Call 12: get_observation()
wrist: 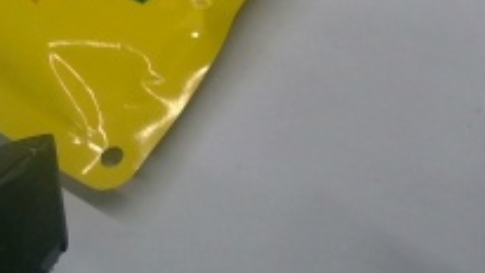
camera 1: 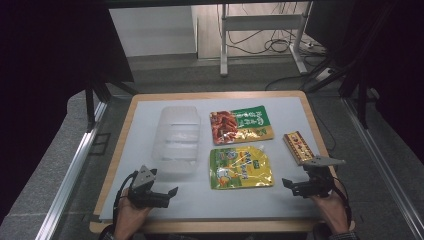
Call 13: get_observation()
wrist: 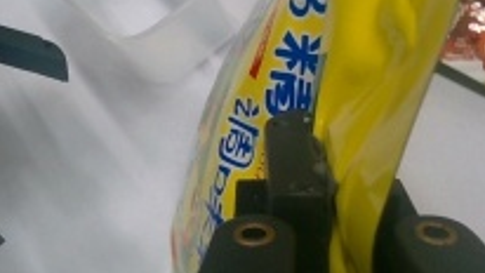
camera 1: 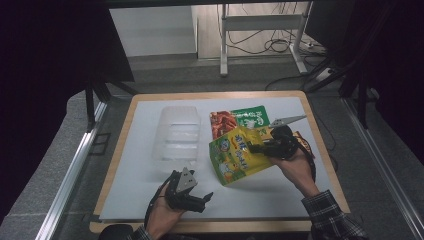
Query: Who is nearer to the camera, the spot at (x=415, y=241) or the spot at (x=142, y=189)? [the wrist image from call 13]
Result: the spot at (x=415, y=241)
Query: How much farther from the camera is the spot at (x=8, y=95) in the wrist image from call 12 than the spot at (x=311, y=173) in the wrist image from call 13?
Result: 0.081 m
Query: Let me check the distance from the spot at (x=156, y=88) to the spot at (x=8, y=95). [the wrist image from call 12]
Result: 0.047 m
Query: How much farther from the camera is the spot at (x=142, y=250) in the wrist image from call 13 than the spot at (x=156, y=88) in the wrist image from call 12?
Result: 0.101 m
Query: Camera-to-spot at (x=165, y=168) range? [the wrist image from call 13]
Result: 0.284 m
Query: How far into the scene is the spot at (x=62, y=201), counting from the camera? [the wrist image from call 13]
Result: 0.298 m
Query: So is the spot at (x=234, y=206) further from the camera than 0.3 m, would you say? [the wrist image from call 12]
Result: no
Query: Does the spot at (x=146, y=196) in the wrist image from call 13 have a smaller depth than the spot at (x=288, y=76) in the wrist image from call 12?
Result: no
